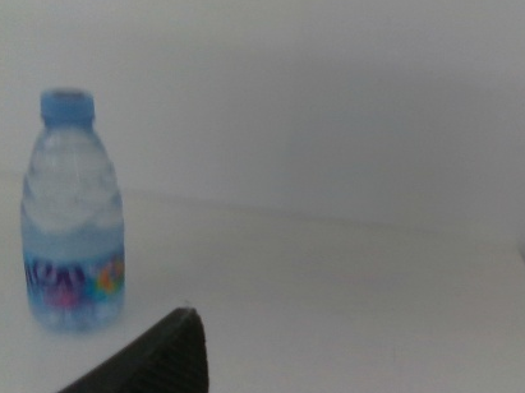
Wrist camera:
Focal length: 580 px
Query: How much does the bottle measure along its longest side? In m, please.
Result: 0.166 m.
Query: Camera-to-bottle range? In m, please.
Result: 0.384 m.
